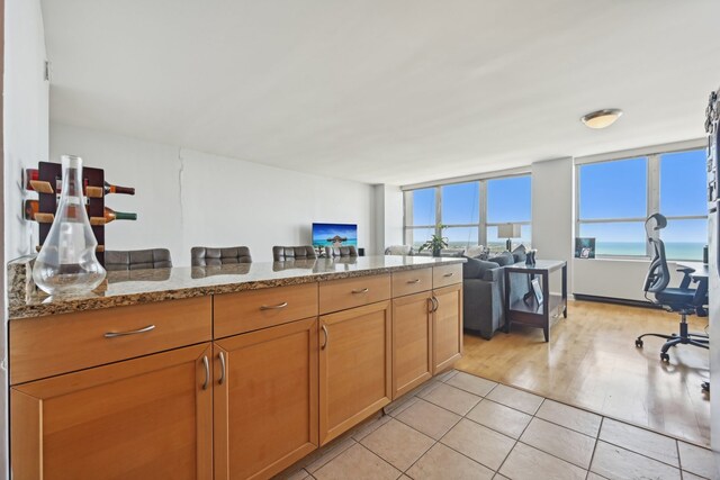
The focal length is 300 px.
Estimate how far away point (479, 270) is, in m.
3.264
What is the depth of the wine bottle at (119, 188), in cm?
153.4
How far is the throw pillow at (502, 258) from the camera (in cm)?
362.2
